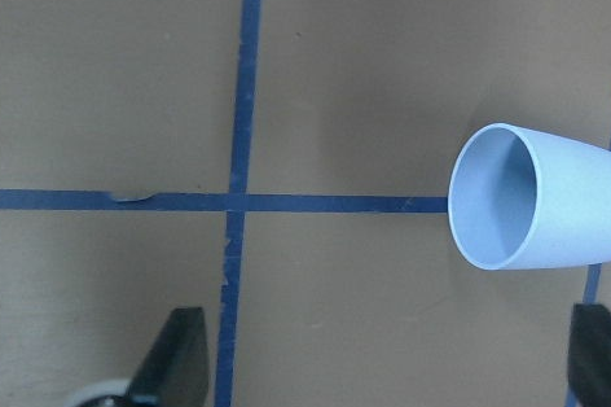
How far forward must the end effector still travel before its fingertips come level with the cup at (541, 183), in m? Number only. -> 0.135
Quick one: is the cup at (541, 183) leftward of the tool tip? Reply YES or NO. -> NO
